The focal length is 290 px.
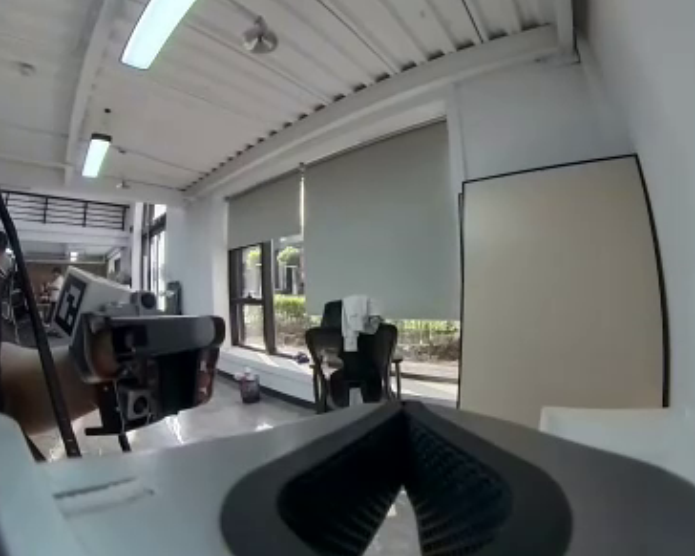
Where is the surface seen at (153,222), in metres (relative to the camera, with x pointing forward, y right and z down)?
(6.104, -4.434, -1.163)

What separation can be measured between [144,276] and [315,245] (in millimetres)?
5290

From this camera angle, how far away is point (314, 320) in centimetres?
323.7

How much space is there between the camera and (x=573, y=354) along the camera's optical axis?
977 millimetres

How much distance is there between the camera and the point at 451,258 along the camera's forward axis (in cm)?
213.3

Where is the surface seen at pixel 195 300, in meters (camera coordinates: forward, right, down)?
(4.634, -2.489, 0.392)

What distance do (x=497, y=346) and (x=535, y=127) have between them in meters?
1.466

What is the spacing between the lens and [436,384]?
2274 mm

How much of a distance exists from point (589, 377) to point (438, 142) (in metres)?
2.047

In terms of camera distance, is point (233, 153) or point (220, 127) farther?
point (233, 153)

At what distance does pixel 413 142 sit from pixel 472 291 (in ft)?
5.291

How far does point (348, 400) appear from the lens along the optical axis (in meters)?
1.704

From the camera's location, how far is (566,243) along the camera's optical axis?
106.6 cm

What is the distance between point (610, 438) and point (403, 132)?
2.583 metres

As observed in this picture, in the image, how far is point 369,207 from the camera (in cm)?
262.9

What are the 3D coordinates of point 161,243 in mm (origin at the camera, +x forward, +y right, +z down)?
(5817, -3985, -663)

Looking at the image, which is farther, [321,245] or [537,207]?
[321,245]

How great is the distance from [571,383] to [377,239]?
6.342ft

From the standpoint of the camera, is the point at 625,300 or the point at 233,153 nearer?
the point at 625,300

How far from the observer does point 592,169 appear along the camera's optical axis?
1.009 m

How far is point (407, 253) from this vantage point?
93.78 inches

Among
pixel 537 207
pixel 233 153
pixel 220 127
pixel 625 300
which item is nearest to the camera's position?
pixel 625 300

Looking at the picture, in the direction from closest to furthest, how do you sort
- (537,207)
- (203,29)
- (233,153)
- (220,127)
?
(537,207), (203,29), (220,127), (233,153)
